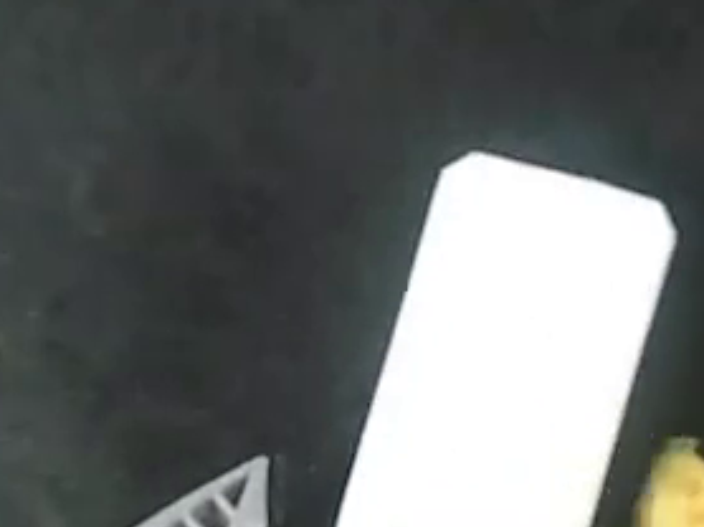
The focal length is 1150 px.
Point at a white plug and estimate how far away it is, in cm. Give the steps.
Position in the image: (538, 269)
Opposite edges: (364, 437), (594, 506)
Apparent size = √((594 - 364)² + (506 - 437)²) = 240 px
Physical size ≈ 2.1 cm
Depth = focal length × physical size / apparent size = 1150 × 2.1 / 240 = 10.1 cm
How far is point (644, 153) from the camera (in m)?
0.126
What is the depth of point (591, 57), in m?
0.127
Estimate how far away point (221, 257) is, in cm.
13.2
